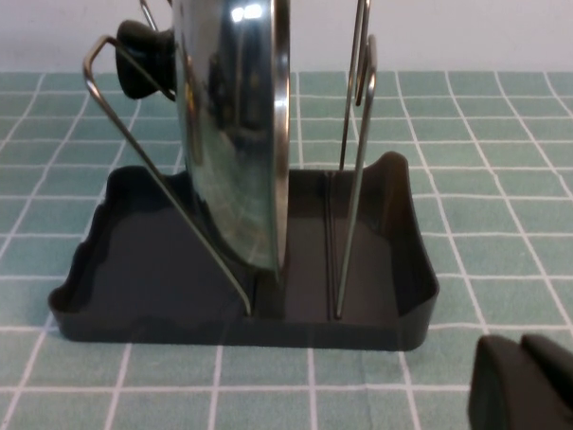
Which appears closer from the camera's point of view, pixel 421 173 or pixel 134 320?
pixel 134 320

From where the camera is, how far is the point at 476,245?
38.7cm

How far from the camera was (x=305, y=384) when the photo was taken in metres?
0.297

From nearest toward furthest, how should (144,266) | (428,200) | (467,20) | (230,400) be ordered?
(230,400) → (144,266) → (428,200) → (467,20)

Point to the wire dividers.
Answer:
(359, 167)

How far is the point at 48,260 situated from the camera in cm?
36.1

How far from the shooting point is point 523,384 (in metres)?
0.094

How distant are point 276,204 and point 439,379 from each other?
138 mm

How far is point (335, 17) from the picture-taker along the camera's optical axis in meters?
0.536

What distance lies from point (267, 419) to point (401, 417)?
66 millimetres

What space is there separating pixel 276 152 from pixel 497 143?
1.045ft

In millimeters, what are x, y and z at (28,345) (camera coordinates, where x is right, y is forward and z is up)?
(-138, 310, -70)

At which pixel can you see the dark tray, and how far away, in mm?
[147,258], 367 mm

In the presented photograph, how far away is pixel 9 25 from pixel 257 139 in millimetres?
417

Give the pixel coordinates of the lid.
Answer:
(233, 125)

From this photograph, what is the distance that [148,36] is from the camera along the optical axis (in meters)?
0.281

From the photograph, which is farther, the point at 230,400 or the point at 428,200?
the point at 428,200

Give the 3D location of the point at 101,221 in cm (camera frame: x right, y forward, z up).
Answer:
(-12.4, 38.7, -0.4)

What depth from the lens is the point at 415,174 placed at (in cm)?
44.9

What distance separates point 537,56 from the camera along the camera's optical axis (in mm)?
584
